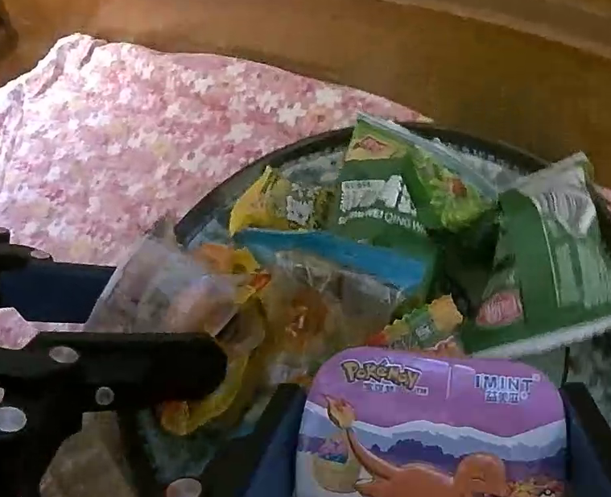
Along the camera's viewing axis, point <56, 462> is 12.9 centimeters out.
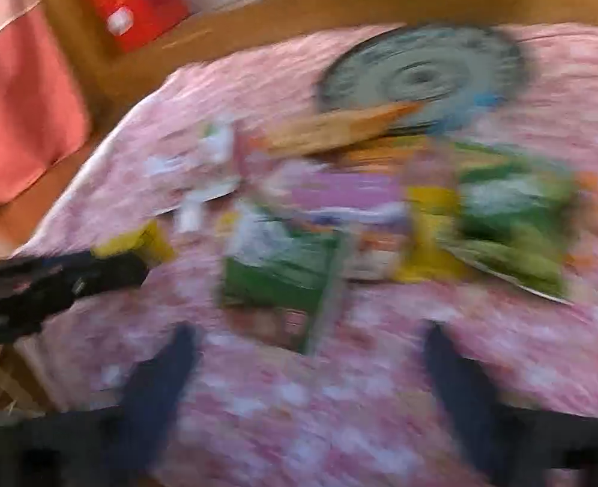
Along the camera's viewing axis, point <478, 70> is 24.3 centimeters out.
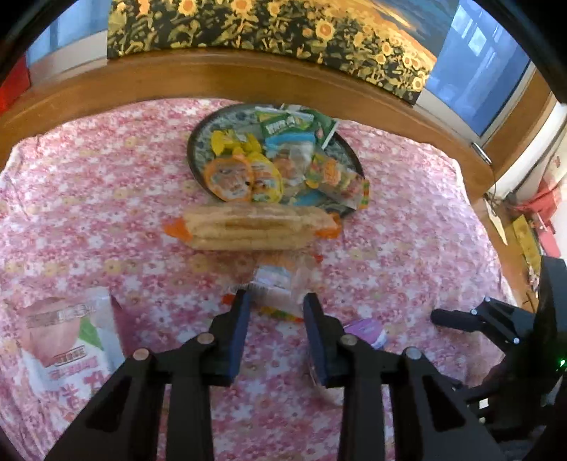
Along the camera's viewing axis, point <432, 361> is 13.3 centimeters out.
